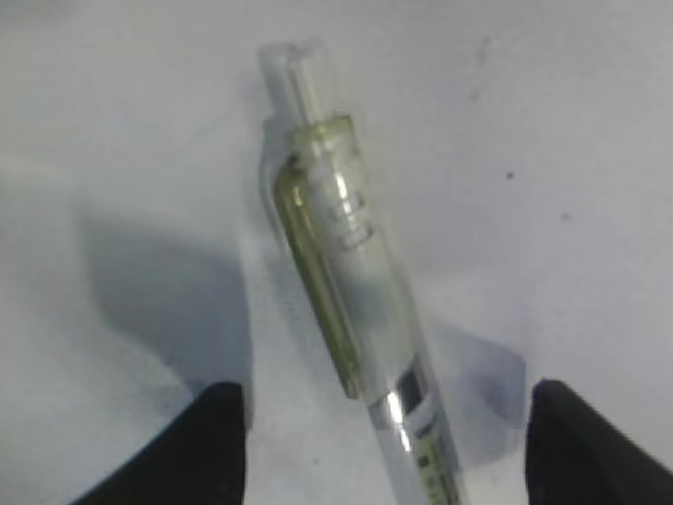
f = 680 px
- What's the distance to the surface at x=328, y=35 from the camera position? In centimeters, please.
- 10.2 cm.
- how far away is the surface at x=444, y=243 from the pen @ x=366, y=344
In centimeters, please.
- 2.1 cm.
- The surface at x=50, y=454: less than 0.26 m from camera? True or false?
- True.
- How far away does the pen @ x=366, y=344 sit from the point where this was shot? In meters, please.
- 0.111 m.
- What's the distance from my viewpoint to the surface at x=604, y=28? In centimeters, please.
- 10.1 cm.
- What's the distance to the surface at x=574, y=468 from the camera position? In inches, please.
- 3.7 in.
